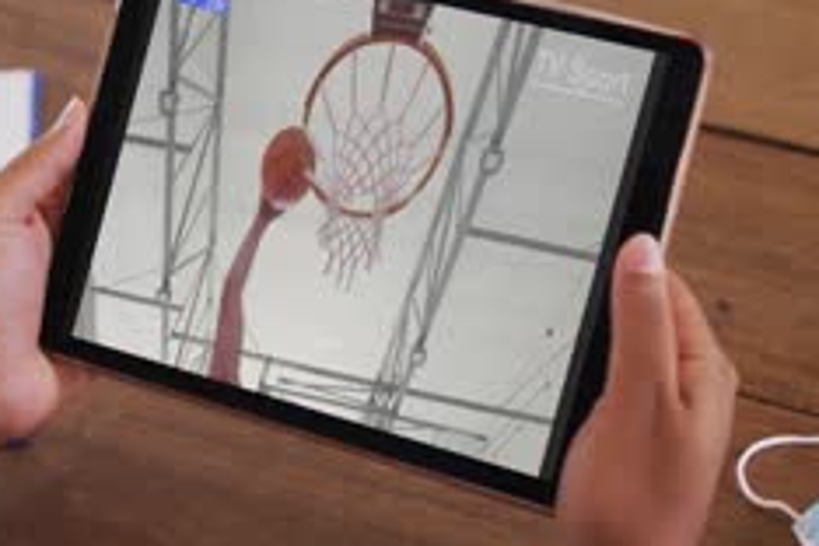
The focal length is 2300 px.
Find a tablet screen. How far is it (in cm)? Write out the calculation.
Location: (365, 201)
Opposite edges: (120, 152), (603, 257)
Span in pixels = sqrt((603 - 120)^2 + (257 - 152)^2) = 494 px
Real span: about 21.4 cm
Depth = focal length * real span / span in pixels = 2300 * 21.4 / 494 = 99.6 cm
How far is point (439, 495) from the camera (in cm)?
100.1
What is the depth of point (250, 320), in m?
1.001
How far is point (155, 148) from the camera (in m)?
1.018
